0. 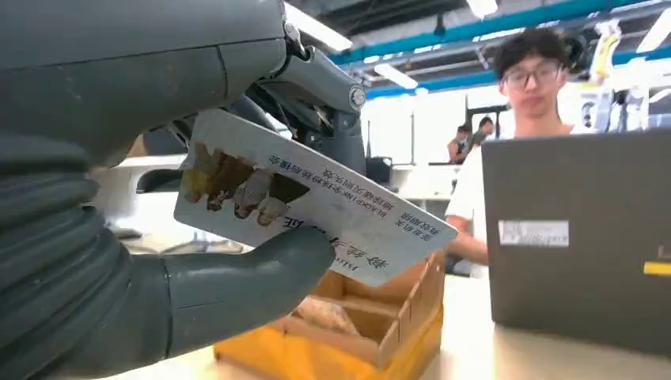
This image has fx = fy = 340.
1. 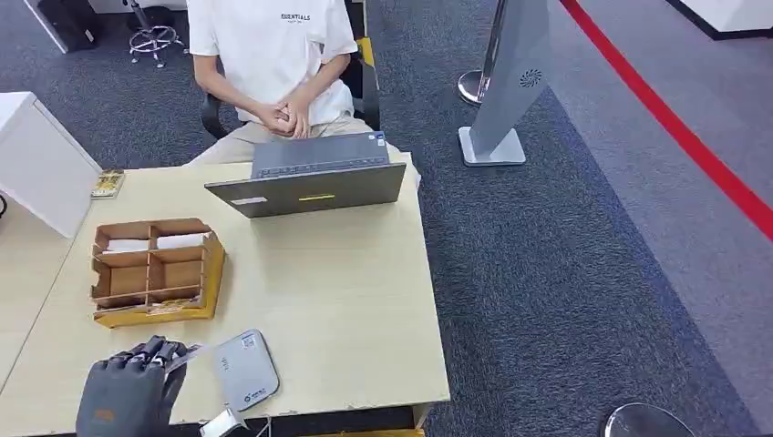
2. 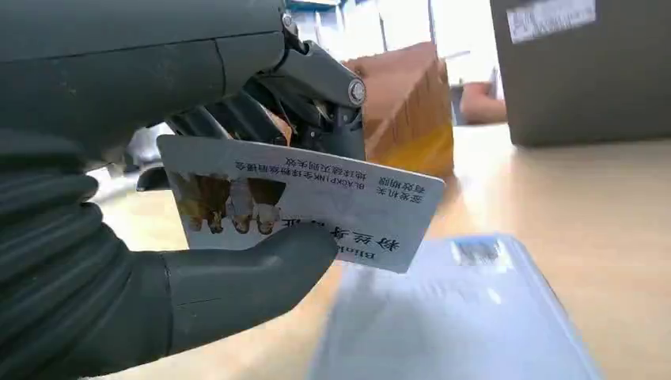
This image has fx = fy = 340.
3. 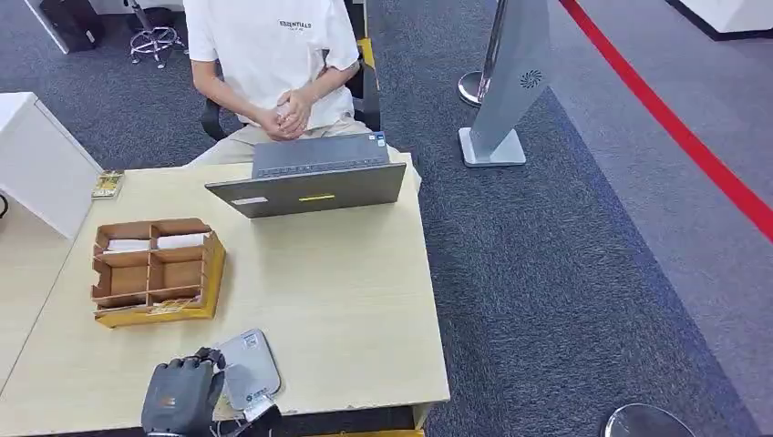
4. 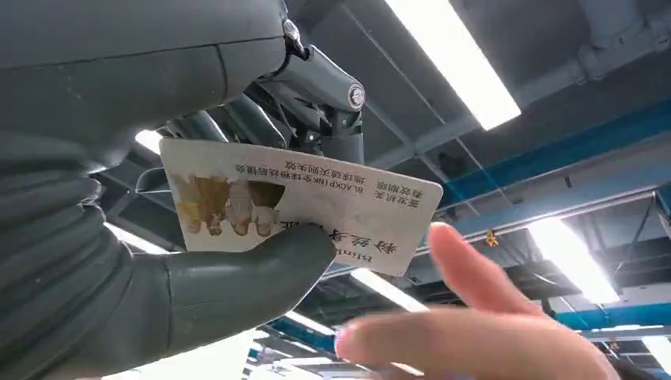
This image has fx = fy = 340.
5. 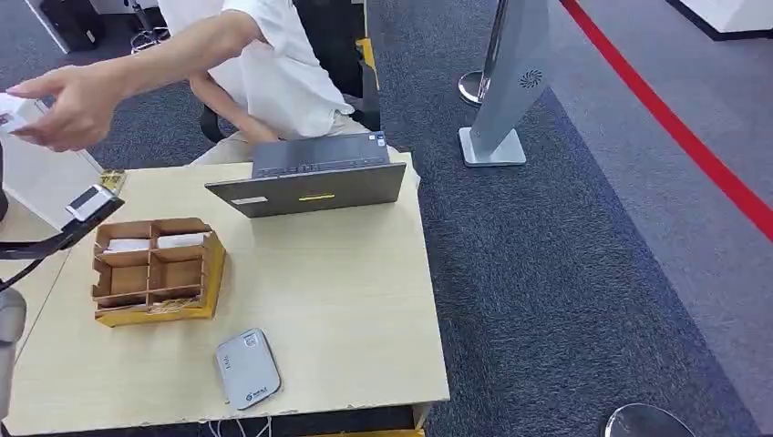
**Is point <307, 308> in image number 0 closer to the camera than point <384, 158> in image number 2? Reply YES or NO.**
NO

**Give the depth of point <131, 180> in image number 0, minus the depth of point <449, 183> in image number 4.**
-2040 mm

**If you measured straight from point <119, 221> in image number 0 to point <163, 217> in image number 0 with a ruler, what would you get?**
About 303 mm

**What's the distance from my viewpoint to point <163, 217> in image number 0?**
About 1108 mm

